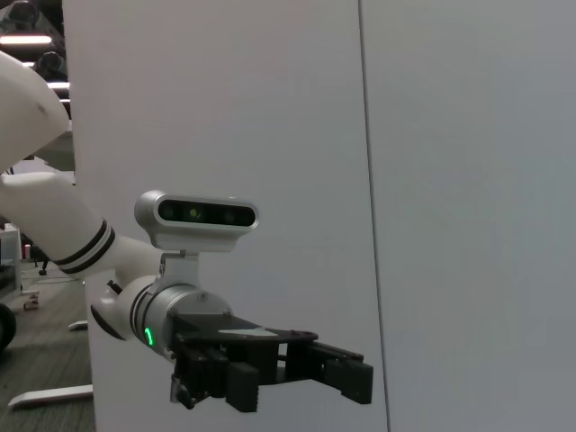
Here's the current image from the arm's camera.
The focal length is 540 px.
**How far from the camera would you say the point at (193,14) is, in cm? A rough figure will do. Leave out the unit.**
86

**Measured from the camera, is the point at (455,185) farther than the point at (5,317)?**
No

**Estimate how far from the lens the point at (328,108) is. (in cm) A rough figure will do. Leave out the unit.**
88

